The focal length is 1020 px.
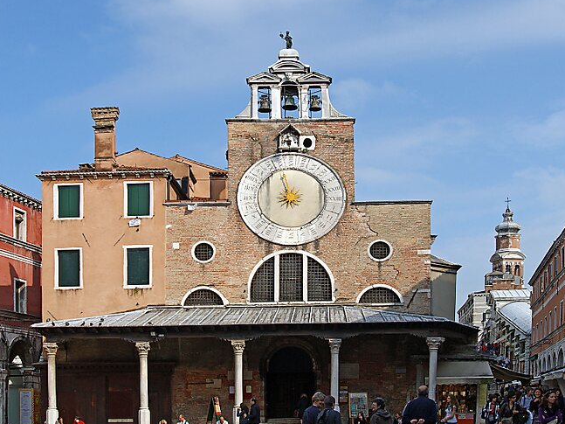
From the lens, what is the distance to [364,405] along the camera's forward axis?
33025 millimetres

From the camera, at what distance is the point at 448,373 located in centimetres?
3323

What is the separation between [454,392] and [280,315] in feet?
20.8

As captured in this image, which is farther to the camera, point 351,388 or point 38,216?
point 38,216

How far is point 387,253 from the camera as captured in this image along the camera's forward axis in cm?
3430

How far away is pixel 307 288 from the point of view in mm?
34286

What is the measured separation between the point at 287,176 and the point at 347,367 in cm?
679

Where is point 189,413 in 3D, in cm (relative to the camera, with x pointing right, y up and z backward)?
(-303, -660, -3351)

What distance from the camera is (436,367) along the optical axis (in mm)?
31216

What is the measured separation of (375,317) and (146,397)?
741 cm

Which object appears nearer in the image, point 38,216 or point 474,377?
point 474,377

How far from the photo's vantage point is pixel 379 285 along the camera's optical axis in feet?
112

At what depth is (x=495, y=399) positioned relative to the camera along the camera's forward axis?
40.8 meters

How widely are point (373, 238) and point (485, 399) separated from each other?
6.39m

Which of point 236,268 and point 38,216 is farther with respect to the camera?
point 38,216

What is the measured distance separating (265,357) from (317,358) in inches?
68.6

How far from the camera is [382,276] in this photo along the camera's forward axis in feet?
112

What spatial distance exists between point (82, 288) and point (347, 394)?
31.5ft

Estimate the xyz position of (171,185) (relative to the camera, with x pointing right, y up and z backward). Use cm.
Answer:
(-397, 94, -3652)

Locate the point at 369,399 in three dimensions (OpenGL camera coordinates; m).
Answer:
(2.82, -6.07, -33.15)

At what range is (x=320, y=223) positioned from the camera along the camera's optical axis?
114 ft
